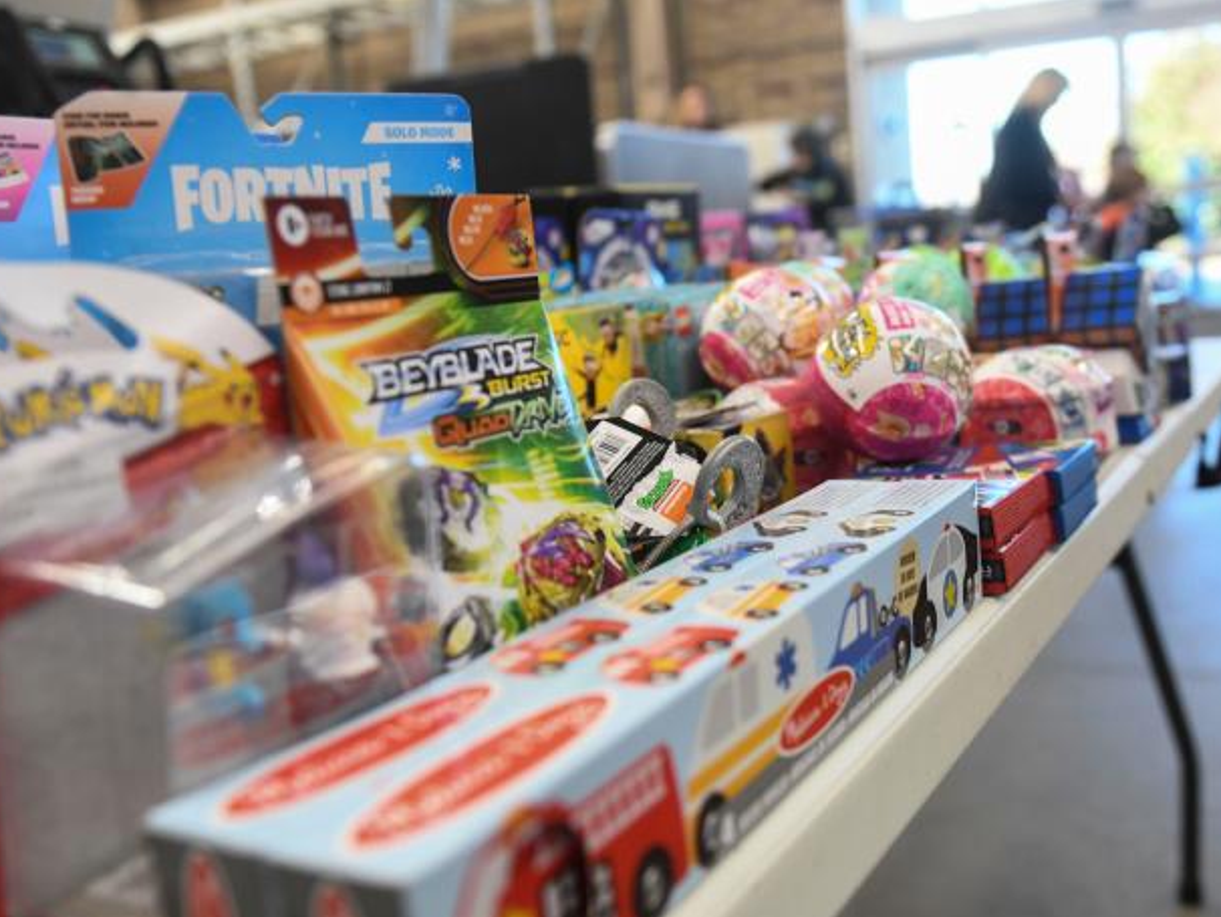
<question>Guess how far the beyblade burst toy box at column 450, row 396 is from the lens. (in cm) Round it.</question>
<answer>81 cm</answer>
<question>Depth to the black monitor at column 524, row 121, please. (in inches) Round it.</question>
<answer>93 in</answer>
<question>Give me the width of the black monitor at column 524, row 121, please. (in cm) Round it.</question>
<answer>30 cm</answer>
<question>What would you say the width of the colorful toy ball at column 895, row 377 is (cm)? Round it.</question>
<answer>11 cm</answer>
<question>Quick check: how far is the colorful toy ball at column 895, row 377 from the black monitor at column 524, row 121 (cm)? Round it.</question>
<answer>141 cm</answer>
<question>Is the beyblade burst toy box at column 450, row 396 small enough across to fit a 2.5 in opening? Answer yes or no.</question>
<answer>No</answer>
